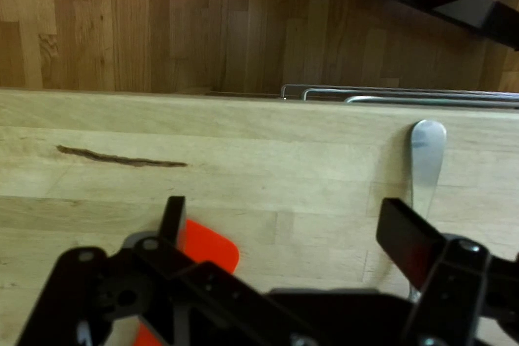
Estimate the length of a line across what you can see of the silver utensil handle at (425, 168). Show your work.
Physical size ≈ 1.7 cm
Opposite edges: (411, 168), (440, 169)
Size in the image = √((440 − 411)² + (169 − 168)²) = 29 px
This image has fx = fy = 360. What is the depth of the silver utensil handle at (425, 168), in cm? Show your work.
Distance = focal length × physical size ÷ size in the image = 360 × 1.7 ÷ 29 = 21.1 cm
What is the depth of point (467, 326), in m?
0.074
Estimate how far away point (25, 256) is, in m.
0.250
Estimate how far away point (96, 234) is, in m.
0.242
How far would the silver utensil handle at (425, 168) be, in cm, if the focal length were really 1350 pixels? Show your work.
Distance = focal length × physical size ÷ size in the image = 1350 × 1.7 ÷ 29 = 79.1 cm
